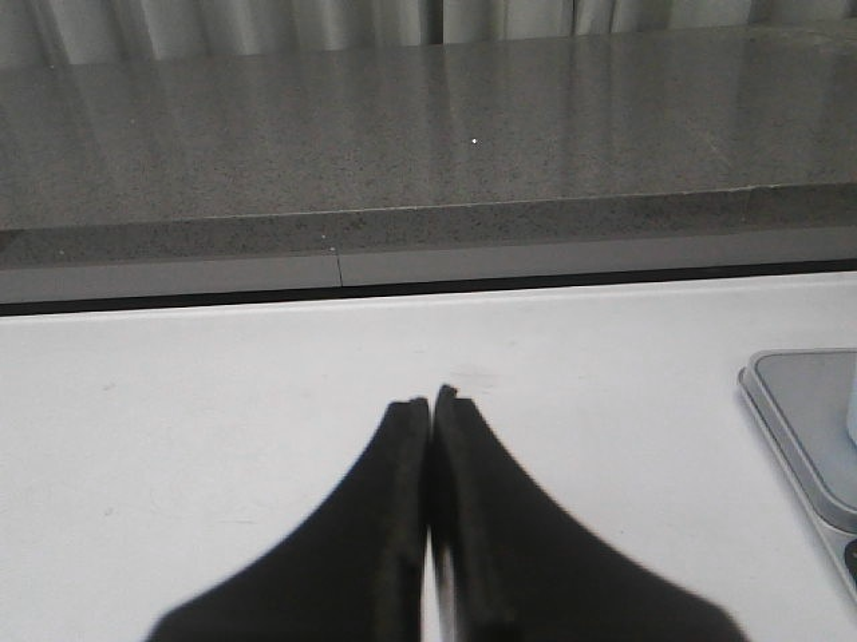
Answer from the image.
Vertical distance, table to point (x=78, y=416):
0 millimeters
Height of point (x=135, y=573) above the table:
0 millimeters
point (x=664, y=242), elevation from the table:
42 millimeters
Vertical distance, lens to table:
349 millimeters
